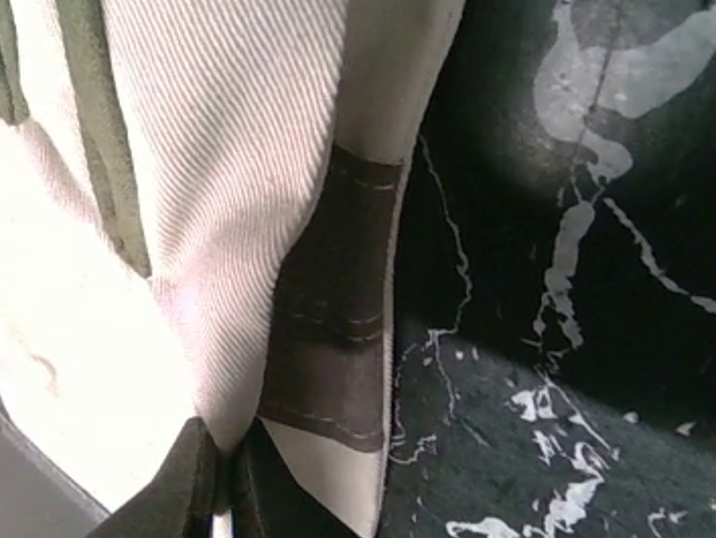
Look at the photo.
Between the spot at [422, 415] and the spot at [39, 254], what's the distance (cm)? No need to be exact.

About 9 cm

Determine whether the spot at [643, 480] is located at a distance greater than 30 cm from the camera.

Nope

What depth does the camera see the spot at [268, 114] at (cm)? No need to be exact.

About 10 cm

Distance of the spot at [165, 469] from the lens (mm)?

About 110 mm

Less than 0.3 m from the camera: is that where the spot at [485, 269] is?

Yep

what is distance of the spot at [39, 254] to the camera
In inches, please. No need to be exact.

About 7 in

